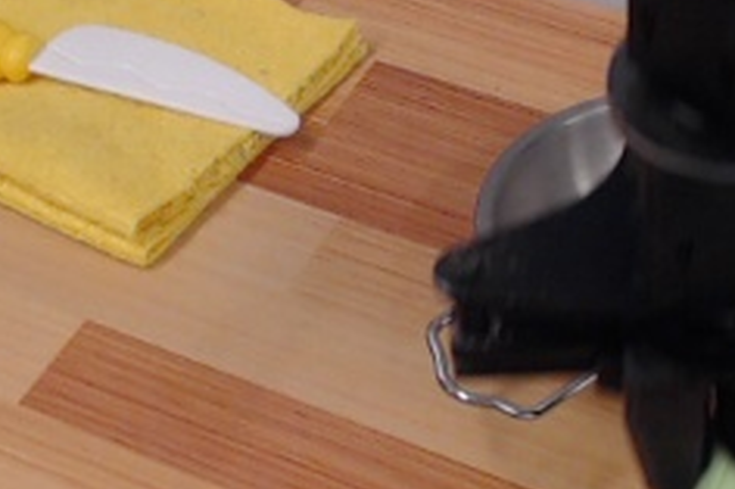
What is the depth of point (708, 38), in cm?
28.4
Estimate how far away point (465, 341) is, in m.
0.356
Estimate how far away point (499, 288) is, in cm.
34.0
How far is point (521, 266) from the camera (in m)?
0.343
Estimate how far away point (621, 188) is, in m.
0.352
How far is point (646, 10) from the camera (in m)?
0.292
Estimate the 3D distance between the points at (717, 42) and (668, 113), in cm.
2.1
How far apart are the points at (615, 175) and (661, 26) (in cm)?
6.5
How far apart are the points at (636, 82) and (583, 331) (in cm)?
6.4
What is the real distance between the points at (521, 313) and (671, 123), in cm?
6.9
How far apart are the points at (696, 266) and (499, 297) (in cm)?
3.6
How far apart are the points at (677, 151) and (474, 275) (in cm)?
5.8
